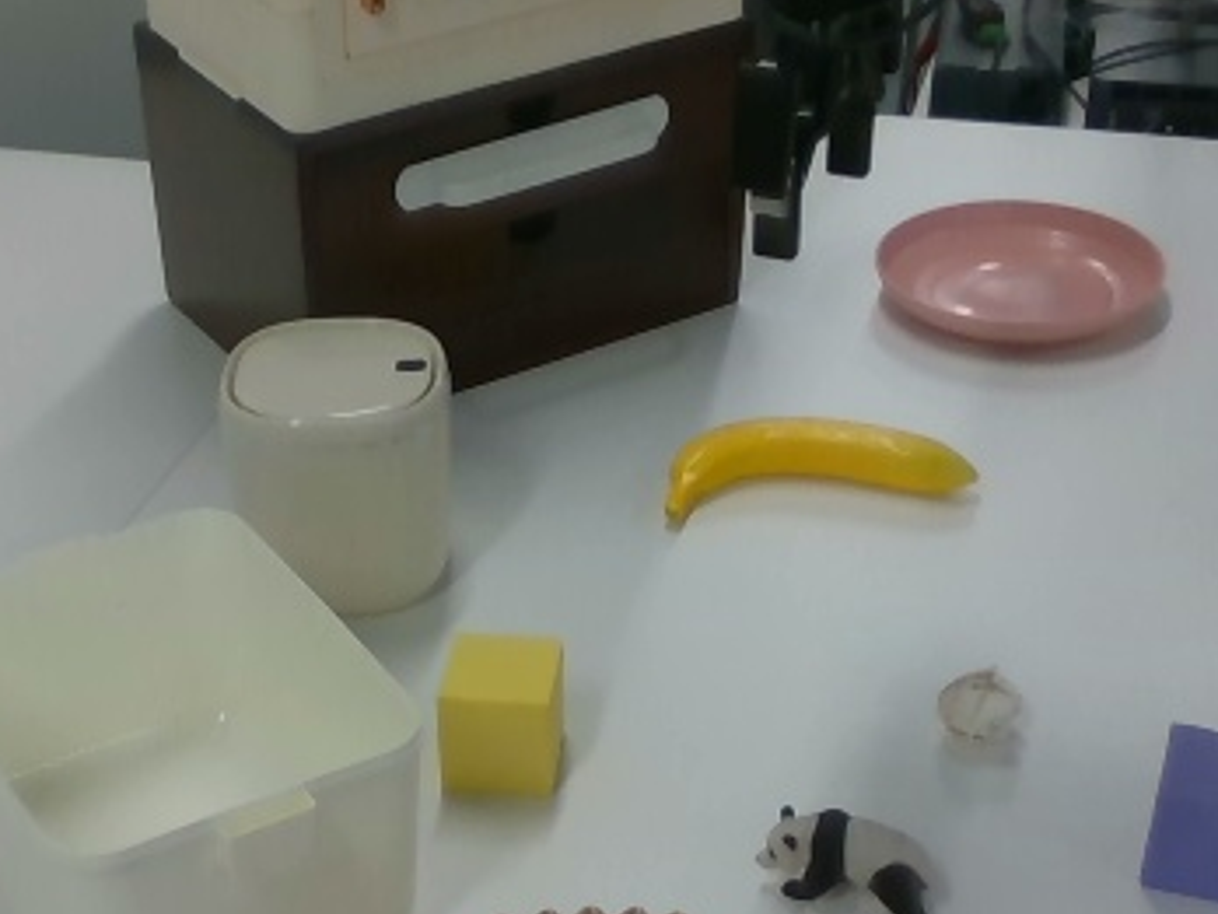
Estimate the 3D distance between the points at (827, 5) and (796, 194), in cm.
8.8
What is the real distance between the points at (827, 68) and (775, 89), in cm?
4.7
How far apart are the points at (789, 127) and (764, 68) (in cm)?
2.9
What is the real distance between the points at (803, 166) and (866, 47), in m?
0.067
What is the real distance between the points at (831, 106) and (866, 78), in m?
0.060
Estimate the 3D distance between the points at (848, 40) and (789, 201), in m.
0.079
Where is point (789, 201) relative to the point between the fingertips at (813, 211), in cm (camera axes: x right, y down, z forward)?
-2.3, 0.6, -5.3
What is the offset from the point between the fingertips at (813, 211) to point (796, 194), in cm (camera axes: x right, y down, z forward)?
-2.1, 0.4, -5.7
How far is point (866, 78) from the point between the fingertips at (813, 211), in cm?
6.7
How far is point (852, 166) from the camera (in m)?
1.083
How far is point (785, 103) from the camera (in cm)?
95.5
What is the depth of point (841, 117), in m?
1.070
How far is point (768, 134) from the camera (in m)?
0.966
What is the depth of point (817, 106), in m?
0.987
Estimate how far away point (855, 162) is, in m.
1.080
